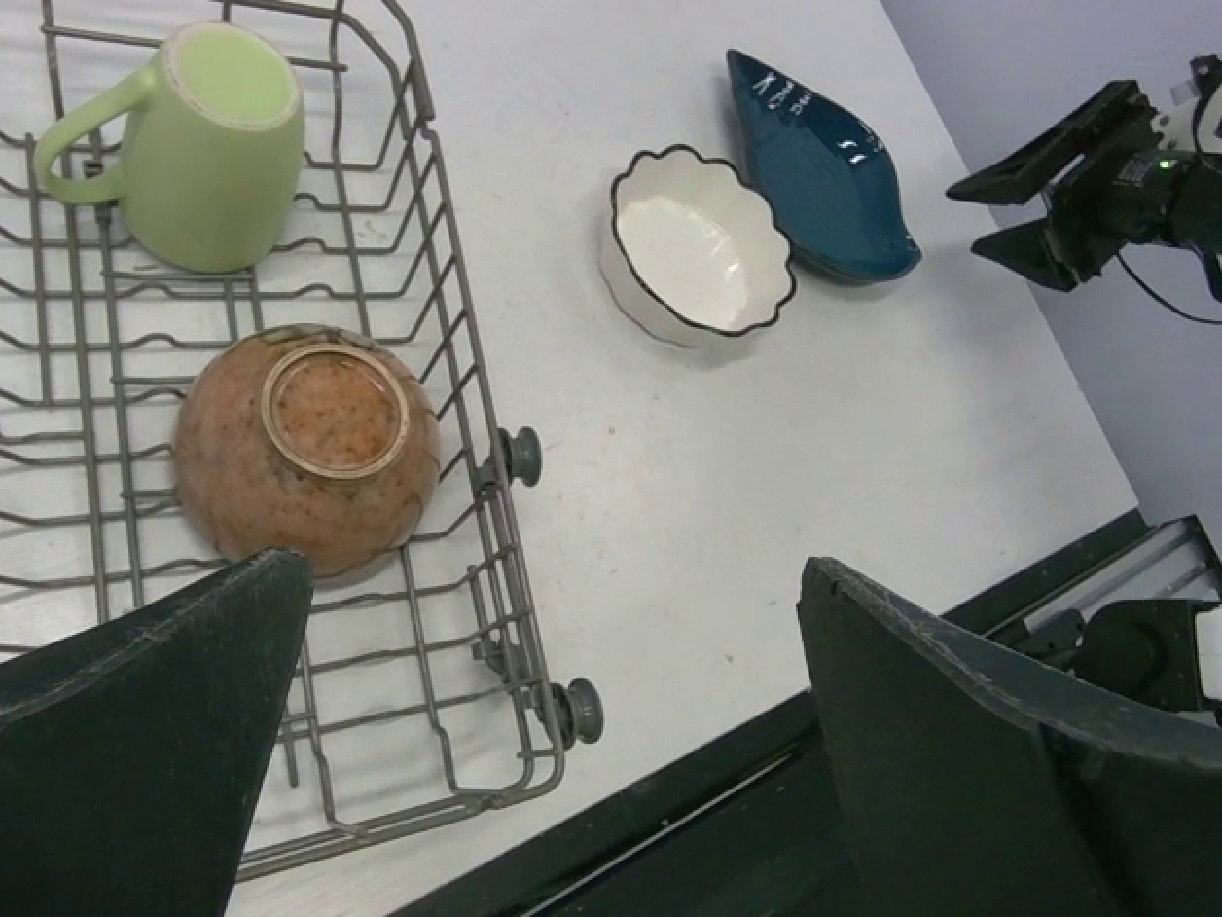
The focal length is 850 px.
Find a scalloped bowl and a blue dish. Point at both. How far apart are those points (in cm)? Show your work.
Scalloped bowl: at (697, 244), depth ≈ 59.6 cm
Blue dish: at (826, 162), depth ≈ 67.1 cm
Gap across the image ≈ 14.3 cm
Depth gap = 67.1 - 59.6 = 7.5 cm
Distance = sqrt(gap across the image^2 + depth gap^2) = sqrt(14.3^2 + 7.5^2) = 16.1 cm
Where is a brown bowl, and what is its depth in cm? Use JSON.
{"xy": [308, 452], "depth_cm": 36.7}
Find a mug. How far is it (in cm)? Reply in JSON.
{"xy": [203, 146], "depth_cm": 36.7}
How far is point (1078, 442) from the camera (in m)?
0.722
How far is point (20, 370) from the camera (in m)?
0.396
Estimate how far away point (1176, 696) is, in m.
0.472
